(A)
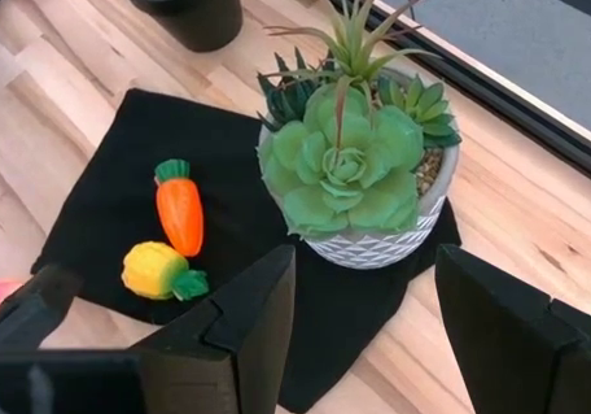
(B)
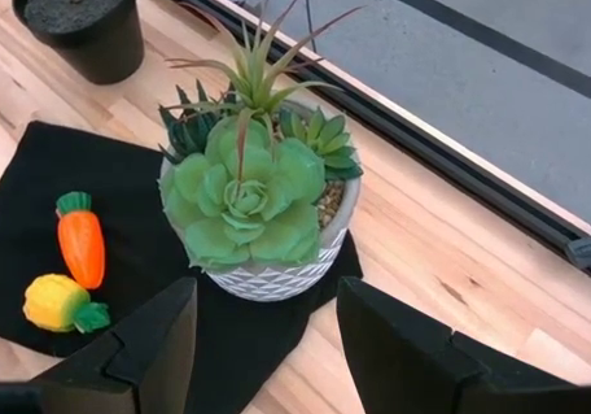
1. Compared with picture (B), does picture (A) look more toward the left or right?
left
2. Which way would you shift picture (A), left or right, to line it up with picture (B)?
left
